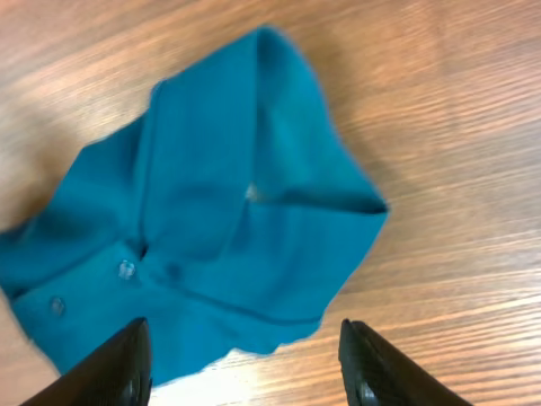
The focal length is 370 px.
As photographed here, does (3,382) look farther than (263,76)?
Yes

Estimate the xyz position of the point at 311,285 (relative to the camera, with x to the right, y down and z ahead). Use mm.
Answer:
(30, 61, 273)

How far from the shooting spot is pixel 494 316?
0.885 feet

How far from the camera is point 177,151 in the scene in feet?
0.86

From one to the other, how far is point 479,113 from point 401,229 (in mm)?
93

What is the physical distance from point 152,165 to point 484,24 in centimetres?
24.2

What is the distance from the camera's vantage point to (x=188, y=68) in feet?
0.83

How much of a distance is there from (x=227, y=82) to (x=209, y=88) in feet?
0.04

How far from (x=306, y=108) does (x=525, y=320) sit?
21.7 centimetres

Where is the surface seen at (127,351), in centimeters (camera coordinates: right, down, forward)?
(-2.9, 3.0, 7.4)

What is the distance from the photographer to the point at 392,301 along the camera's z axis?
0.908 ft

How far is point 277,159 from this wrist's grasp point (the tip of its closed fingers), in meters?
0.18

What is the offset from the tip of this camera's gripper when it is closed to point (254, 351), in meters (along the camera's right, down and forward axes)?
(-0.009, 0.085, 0.200)

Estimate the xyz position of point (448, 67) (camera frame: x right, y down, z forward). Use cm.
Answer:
(11.8, -9.0, 24.7)

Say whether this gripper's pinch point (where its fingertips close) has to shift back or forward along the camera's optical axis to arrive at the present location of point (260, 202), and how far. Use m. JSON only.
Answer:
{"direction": "forward", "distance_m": 0.176}

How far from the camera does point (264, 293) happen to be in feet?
0.91

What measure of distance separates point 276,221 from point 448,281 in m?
0.13

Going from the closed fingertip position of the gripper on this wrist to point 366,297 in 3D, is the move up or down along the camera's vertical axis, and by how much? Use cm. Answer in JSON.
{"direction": "down", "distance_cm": 3.6}

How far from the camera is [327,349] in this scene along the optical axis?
11.39 inches

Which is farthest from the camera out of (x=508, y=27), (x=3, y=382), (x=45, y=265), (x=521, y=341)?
(x=3, y=382)

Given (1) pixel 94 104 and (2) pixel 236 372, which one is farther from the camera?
(2) pixel 236 372

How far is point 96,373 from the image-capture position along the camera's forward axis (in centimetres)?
6.2

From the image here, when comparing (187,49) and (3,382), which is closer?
(187,49)

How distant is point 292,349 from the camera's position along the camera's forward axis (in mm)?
293

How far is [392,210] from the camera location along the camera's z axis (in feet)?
0.87

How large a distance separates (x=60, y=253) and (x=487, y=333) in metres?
0.33

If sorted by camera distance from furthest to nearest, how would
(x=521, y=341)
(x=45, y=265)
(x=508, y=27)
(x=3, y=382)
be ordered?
1. (x=3, y=382)
2. (x=45, y=265)
3. (x=521, y=341)
4. (x=508, y=27)
